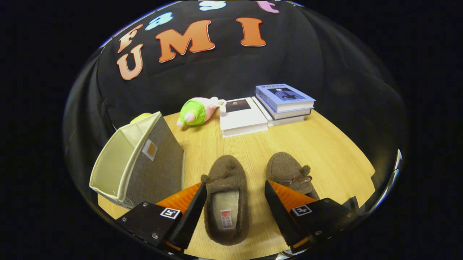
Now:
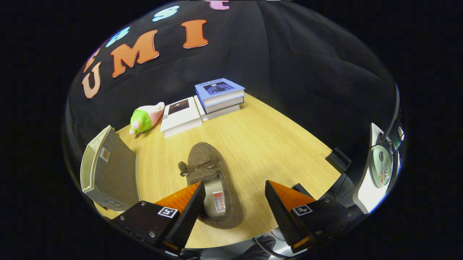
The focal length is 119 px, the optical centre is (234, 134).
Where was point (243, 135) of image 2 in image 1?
[313, 149]
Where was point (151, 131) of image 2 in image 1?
[203, 127]
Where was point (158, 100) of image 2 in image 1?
[210, 94]
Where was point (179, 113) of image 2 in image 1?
[241, 113]
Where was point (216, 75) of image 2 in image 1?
[273, 79]
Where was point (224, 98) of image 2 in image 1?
[295, 107]
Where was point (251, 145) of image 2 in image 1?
[321, 160]
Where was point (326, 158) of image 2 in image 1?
[371, 177]
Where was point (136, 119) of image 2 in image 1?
[190, 110]
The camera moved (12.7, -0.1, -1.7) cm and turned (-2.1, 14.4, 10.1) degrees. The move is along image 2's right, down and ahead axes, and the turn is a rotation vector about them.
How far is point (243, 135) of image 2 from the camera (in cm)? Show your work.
In image 1: (313, 149)
Lens distortion: too large to triangulate
Depth by eye ≈ 35.4 cm
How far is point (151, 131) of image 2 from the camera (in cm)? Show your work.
In image 1: (203, 127)
Lens distortion: too large to triangulate
Depth by eye ≈ 44.3 cm
